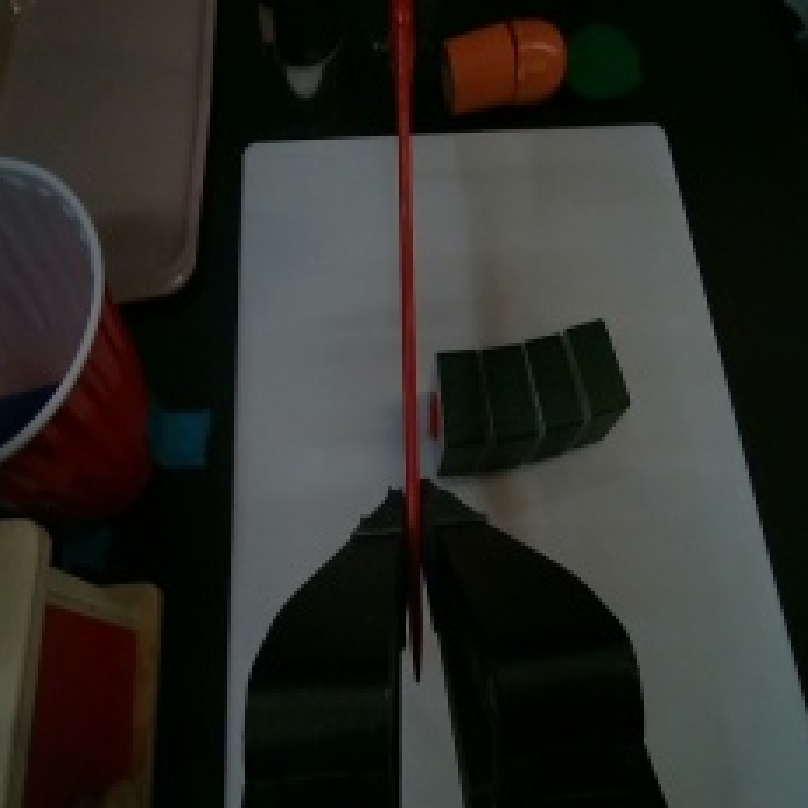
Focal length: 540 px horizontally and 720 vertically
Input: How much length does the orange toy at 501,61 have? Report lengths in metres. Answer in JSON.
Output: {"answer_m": 0.073}
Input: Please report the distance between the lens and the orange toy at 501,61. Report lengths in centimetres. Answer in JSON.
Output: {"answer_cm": 32.1}
